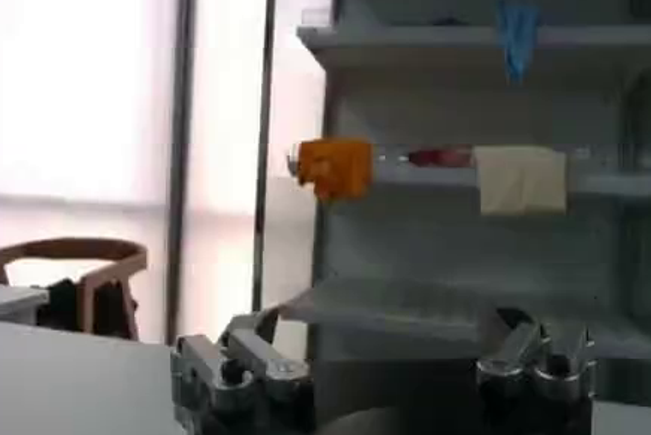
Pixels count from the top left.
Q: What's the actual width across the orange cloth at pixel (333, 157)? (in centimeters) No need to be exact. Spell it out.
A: Eighteen centimetres
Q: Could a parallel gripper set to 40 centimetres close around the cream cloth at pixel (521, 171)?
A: Yes
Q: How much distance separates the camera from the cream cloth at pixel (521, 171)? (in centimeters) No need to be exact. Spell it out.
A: One hundred twelve centimetres
